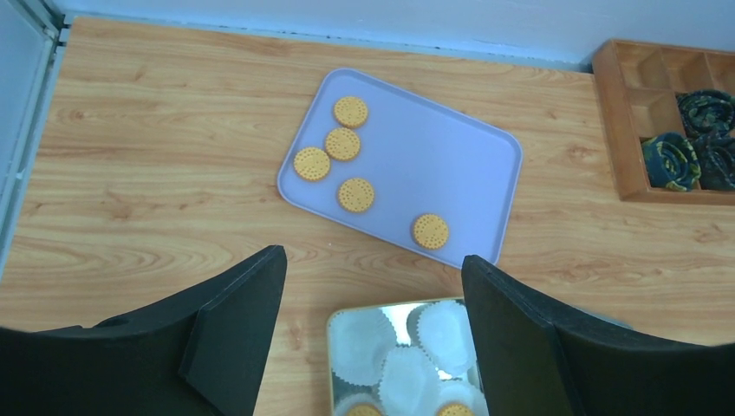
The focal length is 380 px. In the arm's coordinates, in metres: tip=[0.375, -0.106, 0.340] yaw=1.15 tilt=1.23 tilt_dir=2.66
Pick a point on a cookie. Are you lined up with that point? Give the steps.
Cookie: pixel (350, 108)
Going straight down, the gripper lands at: (333, 316)
Offset right in the image ≈ 0.008 m
Offset up in the image ≈ 0.281 m
Image right, in the arm's axes = (cos(yaw), sin(yaw)) = (cos(1.15), sin(1.15)) = (0.408, 0.913)
Image up, in the arm's axes = (-sin(yaw), cos(yaw)) = (-0.913, 0.408)
Move = offset right × image right + offset up × image up = 0.008 × (0.408, 0.913) + 0.281 × (-0.913, 0.408) = (-0.253, 0.122) m
Target = tip + move = (0.375, -0.106) + (-0.253, 0.122) = (0.122, 0.016) m
Length of the move = √((-0.253)² + 0.122²) = 0.281 m
Lined up (within 0.02 m)? 0.281 ≥ 0.02, so no
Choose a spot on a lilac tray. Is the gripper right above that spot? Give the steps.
Lilac tray: pixel (437, 160)
Going straight down, the gripper lands at: (333, 316)
Offset right in the image ≈ 0.135 m
Offset up in the image ≈ 0.217 m
Image right, in the arm's axes = (cos(yaw), sin(yaw)) = (cos(1.15), sin(1.15)) = (0.408, 0.913)
Image up, in the arm's axes = (-sin(yaw), cos(yaw)) = (-0.913, 0.408)
Move = offset right × image right + offset up × image up = 0.135 × (0.408, 0.913) + 0.217 × (-0.913, 0.408) = (-0.143, 0.212) m
Target = tip + move = (0.375, -0.106) + (-0.143, 0.212) = (0.232, 0.106) m
Length of the move = √((-0.143)² + 0.212²) = 0.256 m
Lined up (within 0.02 m)? 0.256 ≥ 0.02, so no
